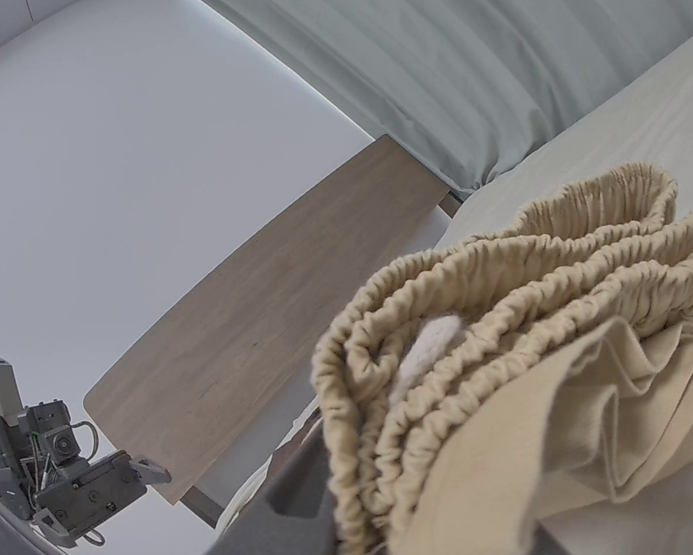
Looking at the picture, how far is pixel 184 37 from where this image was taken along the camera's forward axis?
3.874 ft

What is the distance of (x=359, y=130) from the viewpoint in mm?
1302

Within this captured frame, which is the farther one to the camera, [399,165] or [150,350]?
[399,165]

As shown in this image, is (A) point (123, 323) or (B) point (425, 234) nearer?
(A) point (123, 323)

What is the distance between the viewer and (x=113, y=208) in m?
0.931

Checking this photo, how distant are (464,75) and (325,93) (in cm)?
67.0

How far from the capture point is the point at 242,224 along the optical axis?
104.6 centimetres

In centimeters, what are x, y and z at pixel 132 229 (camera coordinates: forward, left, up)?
(93.5, 74.8, 14.8)

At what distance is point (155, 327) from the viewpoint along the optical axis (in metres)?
0.830

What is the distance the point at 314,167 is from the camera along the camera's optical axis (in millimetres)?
1187

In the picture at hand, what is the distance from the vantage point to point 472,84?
2.819 feet

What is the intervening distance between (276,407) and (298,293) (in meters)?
0.349

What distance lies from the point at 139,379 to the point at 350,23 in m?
1.429

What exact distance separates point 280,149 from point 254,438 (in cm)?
104.3

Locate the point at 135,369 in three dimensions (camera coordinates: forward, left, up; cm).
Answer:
(77.8, 61.3, -27.2)

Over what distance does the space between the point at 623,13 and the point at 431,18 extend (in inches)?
23.77

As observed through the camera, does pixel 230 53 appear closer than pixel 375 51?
No

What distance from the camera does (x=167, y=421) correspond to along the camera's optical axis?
2.481 ft

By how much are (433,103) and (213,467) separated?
1.434 metres

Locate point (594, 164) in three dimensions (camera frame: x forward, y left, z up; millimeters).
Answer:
(429, -466, 205)

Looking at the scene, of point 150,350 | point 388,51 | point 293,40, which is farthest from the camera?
point 293,40

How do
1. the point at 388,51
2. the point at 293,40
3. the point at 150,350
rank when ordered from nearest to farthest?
the point at 150,350 → the point at 388,51 → the point at 293,40

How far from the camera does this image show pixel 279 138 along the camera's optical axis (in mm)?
1183
